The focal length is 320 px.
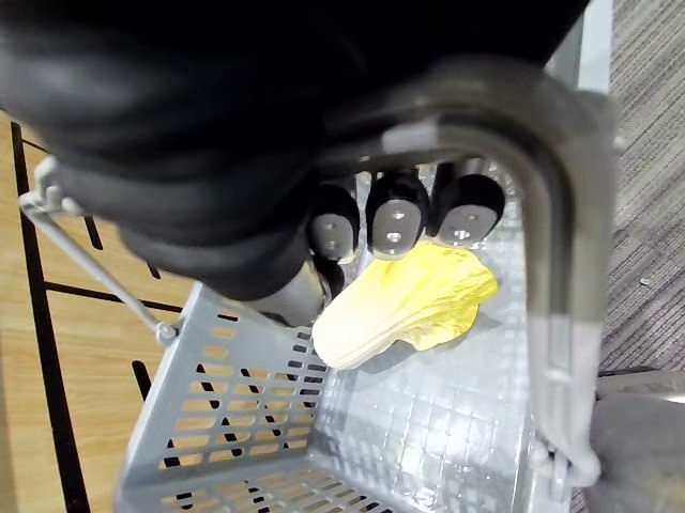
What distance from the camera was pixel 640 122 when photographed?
56.4cm

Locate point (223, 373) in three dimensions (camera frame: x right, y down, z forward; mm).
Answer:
(-90, 84, 260)

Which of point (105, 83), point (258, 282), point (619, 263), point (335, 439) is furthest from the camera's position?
point (619, 263)

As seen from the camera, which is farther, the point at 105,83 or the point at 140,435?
the point at 140,435

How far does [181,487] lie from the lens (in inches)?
9.33

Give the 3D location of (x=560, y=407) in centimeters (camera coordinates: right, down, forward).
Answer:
(5.9, 3.7, 8.5)

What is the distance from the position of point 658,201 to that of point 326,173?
0.706 m

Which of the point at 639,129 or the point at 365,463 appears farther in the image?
the point at 639,129

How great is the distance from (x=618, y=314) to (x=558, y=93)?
622 mm

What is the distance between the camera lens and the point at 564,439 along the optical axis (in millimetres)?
95

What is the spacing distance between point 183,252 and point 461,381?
29.0 cm

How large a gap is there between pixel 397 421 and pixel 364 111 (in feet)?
0.988

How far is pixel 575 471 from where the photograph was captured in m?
0.125

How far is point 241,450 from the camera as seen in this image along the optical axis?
0.282 m

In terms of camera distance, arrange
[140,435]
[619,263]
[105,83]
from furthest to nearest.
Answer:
[619,263], [140,435], [105,83]

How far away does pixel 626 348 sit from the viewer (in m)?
0.485

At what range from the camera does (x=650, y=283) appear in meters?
0.497

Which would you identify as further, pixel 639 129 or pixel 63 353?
pixel 639 129

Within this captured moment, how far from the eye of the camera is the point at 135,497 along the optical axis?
219mm

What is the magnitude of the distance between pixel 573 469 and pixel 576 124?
14.3cm

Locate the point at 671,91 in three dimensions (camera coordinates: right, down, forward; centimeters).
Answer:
(59.9, -31.8, 55.6)

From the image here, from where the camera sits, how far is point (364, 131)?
0.197 feet

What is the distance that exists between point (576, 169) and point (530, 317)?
1.39 inches
